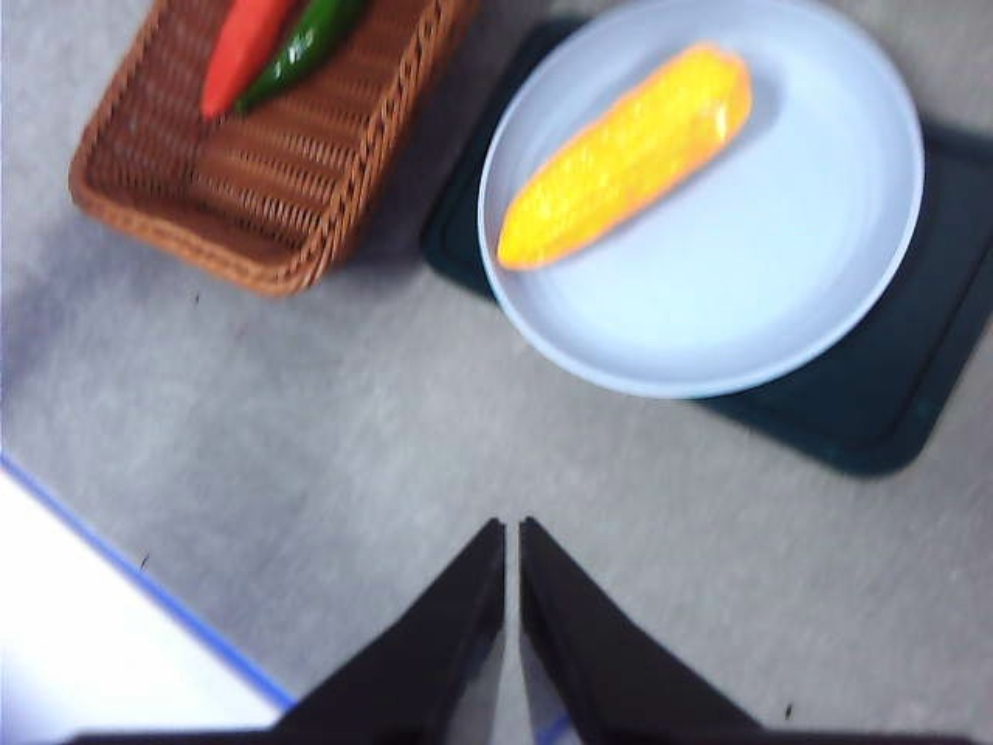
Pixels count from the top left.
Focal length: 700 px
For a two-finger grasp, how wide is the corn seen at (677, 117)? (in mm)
45
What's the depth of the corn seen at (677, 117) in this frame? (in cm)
31.1
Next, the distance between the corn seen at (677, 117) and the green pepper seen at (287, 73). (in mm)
238
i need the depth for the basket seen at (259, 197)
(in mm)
423
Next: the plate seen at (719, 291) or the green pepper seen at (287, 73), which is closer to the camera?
plate
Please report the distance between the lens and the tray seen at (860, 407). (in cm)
30.8
